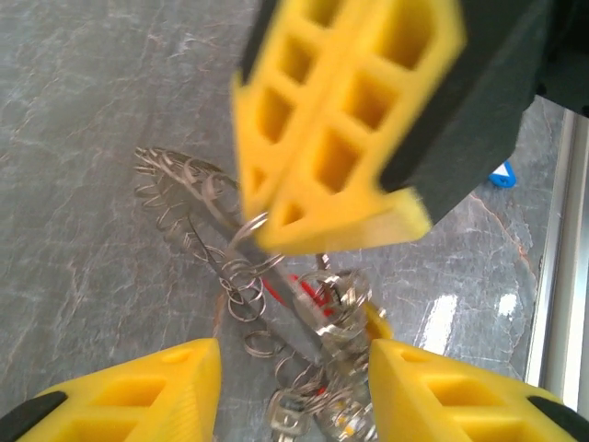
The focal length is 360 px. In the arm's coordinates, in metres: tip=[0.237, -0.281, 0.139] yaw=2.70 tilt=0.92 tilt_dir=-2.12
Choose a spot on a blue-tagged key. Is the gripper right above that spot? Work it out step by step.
Blue-tagged key: pixel (503, 179)
Spot straight below the gripper: (268, 381)
Offset right in the picture ≈ 0.177 m
Offset up in the picture ≈ 0.141 m
Picture right, in the arm's axes = (cos(yaw), sin(yaw)) = (cos(2.70), sin(2.70)) = (-0.904, 0.427)
Picture up, in the arm's axes = (-sin(yaw), cos(yaw)) = (-0.427, -0.904)
Move = offset right × picture right + offset up × picture up = 0.177 × (-0.904, 0.427) + 0.141 × (-0.427, -0.904) = (-0.220, -0.052) m
Goal = tip + move = (0.237, -0.281) + (-0.220, -0.052) = (0.017, -0.333) m
Distance to move = √((-0.220)² + (-0.052)²) = 0.226 m
Lined up (within 0.02 m)? 0.226 ≥ 0.02, so no
